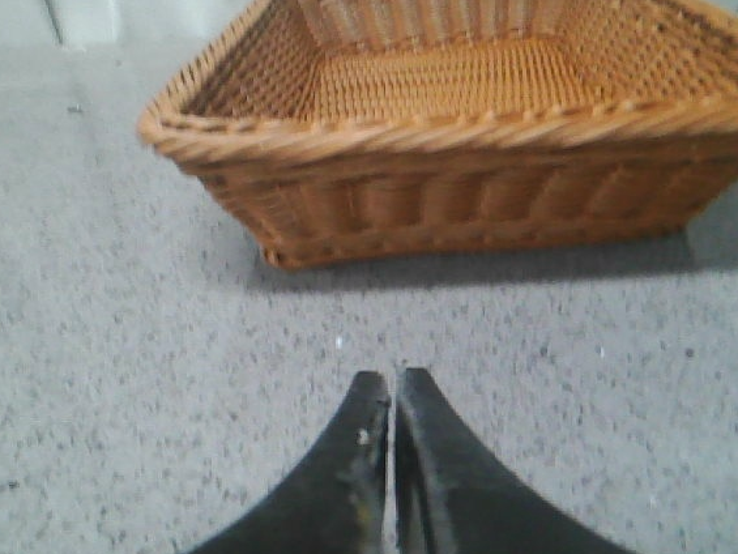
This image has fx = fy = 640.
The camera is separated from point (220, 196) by 23.7 cm.
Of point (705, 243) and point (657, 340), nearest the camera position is point (657, 340).
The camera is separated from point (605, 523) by 15.9 cm.
